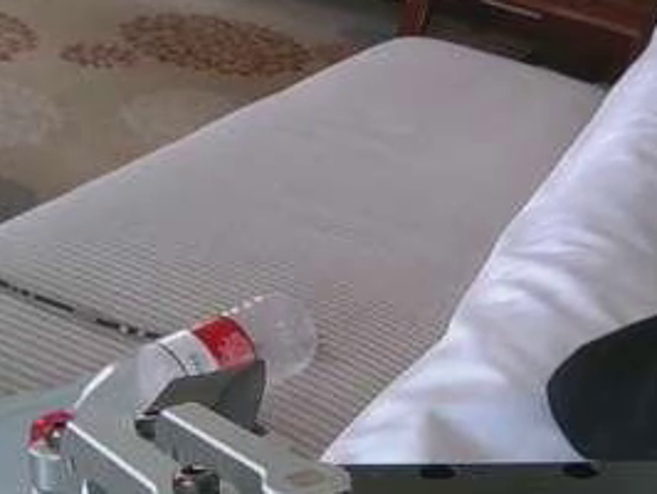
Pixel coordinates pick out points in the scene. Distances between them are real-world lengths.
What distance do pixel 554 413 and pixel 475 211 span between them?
2.109 feet

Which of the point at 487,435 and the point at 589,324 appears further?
the point at 589,324

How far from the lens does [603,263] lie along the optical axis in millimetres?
640

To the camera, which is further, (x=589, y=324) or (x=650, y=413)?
(x=589, y=324)

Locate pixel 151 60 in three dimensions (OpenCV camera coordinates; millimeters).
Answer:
(-475, -511, 2689)

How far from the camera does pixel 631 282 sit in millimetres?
619

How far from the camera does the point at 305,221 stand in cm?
100.7

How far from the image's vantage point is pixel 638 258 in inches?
25.72

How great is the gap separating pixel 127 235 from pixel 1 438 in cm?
30.5

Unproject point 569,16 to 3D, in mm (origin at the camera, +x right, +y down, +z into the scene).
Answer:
(431, -413, 1683)

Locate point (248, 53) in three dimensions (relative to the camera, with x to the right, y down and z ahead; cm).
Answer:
(-23.2, -57.6, 289.0)

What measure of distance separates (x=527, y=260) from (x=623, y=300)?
95mm

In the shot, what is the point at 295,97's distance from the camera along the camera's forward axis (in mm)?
1343

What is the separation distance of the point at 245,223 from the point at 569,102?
75.7 centimetres

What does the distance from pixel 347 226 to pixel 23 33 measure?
197.7cm

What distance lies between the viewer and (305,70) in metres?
2.838

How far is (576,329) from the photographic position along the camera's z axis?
554 millimetres

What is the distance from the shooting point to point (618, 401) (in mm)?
457

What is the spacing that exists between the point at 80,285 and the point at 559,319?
436 mm

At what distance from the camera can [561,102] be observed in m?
1.531
